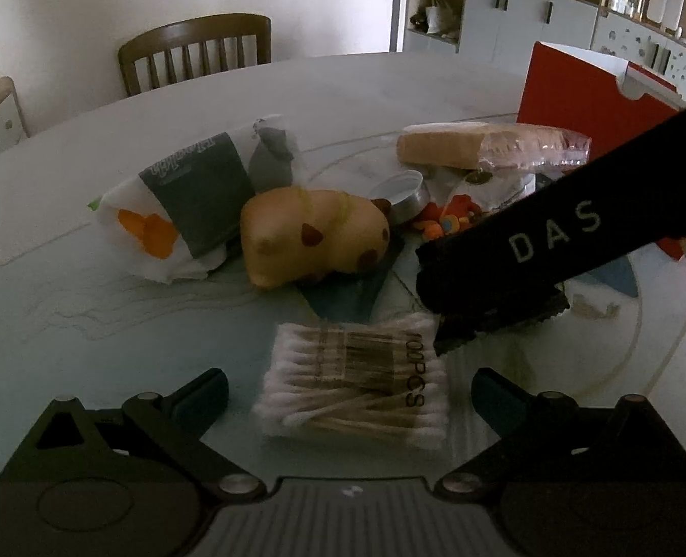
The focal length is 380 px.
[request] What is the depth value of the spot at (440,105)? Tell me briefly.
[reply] 0.395 metres from the camera.
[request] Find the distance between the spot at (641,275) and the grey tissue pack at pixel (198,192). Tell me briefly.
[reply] 0.299 metres
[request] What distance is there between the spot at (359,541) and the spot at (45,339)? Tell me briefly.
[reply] About 0.213 metres apart.
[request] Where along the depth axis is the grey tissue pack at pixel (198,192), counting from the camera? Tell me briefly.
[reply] Roughly 0.185 metres.
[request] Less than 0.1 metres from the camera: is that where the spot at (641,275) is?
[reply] No
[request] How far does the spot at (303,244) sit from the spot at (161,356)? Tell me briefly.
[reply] Roughly 0.091 metres.
